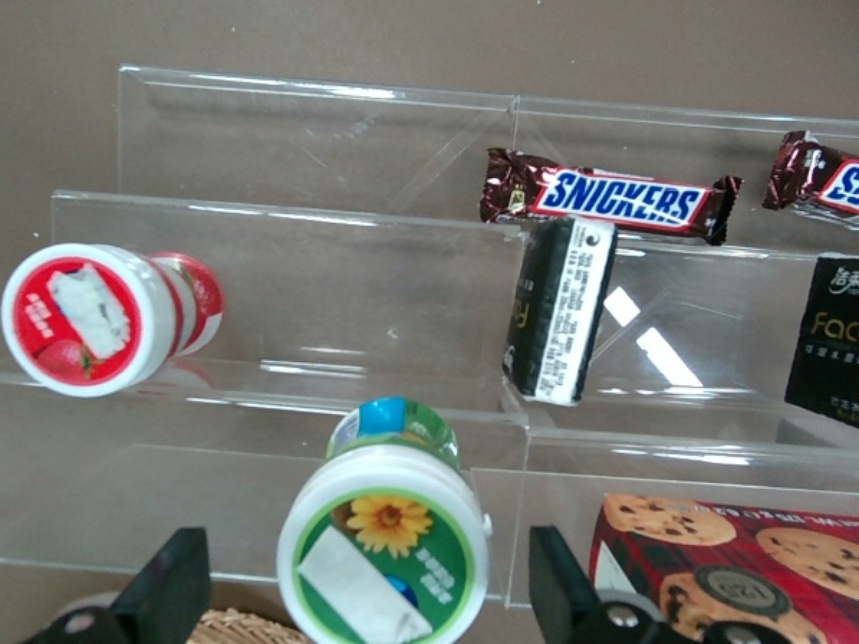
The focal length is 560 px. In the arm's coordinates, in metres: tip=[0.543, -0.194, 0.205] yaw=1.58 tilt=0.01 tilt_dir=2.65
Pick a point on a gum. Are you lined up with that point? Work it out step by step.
Gum: at (385, 568)
Spot straight below the gripper: (371, 536)
Offset right in the picture ≈ 0.004 m
Offset up in the picture ≈ -0.001 m
Picture right, in the arm's axes = (cos(yaw), sin(yaw)) = (cos(1.58), sin(1.58)) = (-0.009, 1.000)
Picture up, in the arm's axes = (-sin(yaw), cos(yaw)) = (-1.000, -0.009)
Move = offset right · picture right + offset up · picture up = 0.004 · (-0.009, 1.000) + (-0.001) · (-1.000, -0.009) = (0.001, 0.004) m
Target = tip + move = (0.543, -0.194) + (0.001, 0.004) = (0.544, -0.190) m
Length of the move = √(0.001² + 0.004²) = 0.004 m
Lined up (within 0.02 m)? 0.004 < 0.02, so yes
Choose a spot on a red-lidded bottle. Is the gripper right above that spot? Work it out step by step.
Red-lidded bottle: at (98, 316)
Spot straight below the gripper: (371, 536)
Offset right in the picture ≈ -0.096 m
Offset up in the picture ≈ 0.061 m
Picture right, in the arm's axes = (cos(yaw), sin(yaw)) = (cos(1.58), sin(1.58)) = (-0.009, 1.000)
Picture up, in the arm's axes = (-sin(yaw), cos(yaw)) = (-1.000, -0.009)
Move = offset right · picture right + offset up · picture up = -0.096 · (-0.009, 1.000) + 0.061 · (-1.000, -0.009) = (-0.060, -0.097) m
Target = tip + move = (0.543, -0.194) + (-0.060, -0.097) = (0.483, -0.291) m
Length of the move = √((-0.060)² + (-0.097)²) = 0.114 m
Lined up (within 0.02 m)? 0.114 ≥ 0.02, so no
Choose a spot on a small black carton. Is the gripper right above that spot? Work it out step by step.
Small black carton: at (563, 309)
Spot straight below the gripper: (371, 536)
Offset right in the picture ≈ 0.074 m
Offset up in the picture ≈ 0.057 m
Picture right, in the arm's axes = (cos(yaw), sin(yaw)) = (cos(1.58), sin(1.58)) = (-0.009, 1.000)
Picture up, in the arm's axes = (-sin(yaw), cos(yaw)) = (-1.000, -0.009)
Move = offset right · picture right + offset up · picture up = 0.074 · (-0.009, 1.000) + 0.057 · (-1.000, -0.009) = (-0.058, 0.073) m
Target = tip + move = (0.543, -0.194) + (-0.058, 0.073) = (0.485, -0.121) m
Length of the move = √((-0.058)² + 0.073²) = 0.093 m
Lined up (within 0.02 m)? 0.093 ≥ 0.02, so no
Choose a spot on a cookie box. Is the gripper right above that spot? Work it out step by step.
Cookie box: at (723, 568)
Spot straight below the gripper: (371, 536)
Offset right in the picture ≈ 0.108 m
Offset up in the picture ≈ -0.021 m
Picture right, in the arm's axes = (cos(yaw), sin(yaw)) = (cos(1.58), sin(1.58)) = (-0.009, 1.000)
Picture up, in the arm's axes = (-sin(yaw), cos(yaw)) = (-1.000, -0.009)
Move = offset right · picture right + offset up · picture up = 0.108 · (-0.009, 1.000) + (-0.021) · (-1.000, -0.009) = (0.020, 0.108) m
Target = tip + move = (0.543, -0.194) + (0.020, 0.108) = (0.563, -0.086) m
Length of the move = √(0.020² + 0.108²) = 0.110 m
Lined up (within 0.02 m)? 0.110 ≥ 0.02, so no
